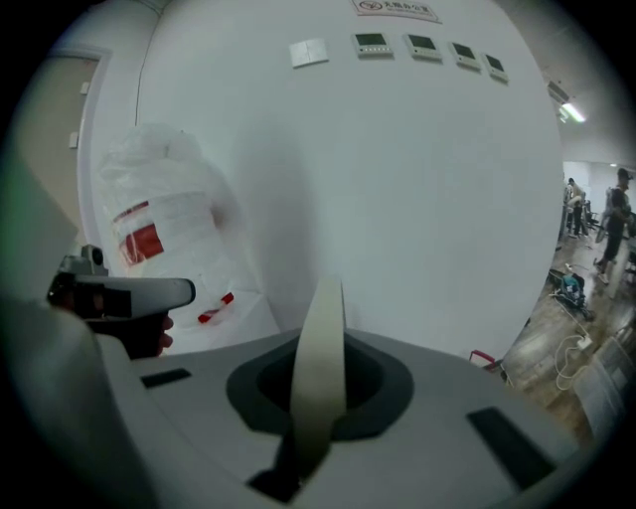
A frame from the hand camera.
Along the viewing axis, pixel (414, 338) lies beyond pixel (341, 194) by 13.3 cm.
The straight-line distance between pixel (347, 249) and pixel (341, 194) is 13.0 cm.
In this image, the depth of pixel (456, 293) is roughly 36.1 cm.
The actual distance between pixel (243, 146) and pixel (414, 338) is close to 79.9 cm.
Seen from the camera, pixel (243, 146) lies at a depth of 30.2 cm.
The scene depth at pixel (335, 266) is 38.6 cm.
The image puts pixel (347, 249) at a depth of 36.3 cm.
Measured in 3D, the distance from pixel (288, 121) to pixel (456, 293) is 65.5 cm.
